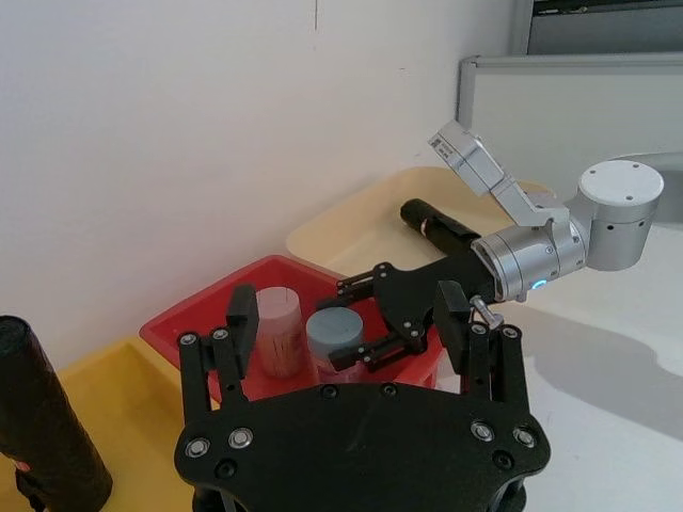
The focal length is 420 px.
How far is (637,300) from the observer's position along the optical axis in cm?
55.4

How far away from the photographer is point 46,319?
14.40 inches

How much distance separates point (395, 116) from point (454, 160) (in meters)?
0.487

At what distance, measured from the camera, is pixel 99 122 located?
14.21 inches

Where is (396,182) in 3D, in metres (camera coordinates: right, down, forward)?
(0.096, -0.129, 0.723)

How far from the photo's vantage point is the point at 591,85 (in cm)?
75.4

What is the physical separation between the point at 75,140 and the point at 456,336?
352 mm

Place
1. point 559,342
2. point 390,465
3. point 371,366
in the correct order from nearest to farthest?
1. point 390,465
2. point 371,366
3. point 559,342

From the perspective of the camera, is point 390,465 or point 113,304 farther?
point 113,304

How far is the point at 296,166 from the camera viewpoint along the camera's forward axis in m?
0.573

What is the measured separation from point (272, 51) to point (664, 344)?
569mm

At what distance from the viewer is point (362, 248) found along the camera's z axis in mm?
673

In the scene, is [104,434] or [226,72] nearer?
[104,434]

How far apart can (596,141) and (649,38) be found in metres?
0.440

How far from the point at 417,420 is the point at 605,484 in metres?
0.337

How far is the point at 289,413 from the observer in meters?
0.118

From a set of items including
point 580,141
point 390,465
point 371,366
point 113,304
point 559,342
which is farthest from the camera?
point 580,141

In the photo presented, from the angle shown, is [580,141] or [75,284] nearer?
[75,284]

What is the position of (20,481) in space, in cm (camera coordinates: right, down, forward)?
(-20.2, 14.2, 26.4)

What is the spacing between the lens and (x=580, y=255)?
13.54 inches

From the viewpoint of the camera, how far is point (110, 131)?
37.0 centimetres

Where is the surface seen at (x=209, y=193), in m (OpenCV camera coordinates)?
(-0.147, -0.073, 0.473)

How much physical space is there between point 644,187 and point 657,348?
0.842ft
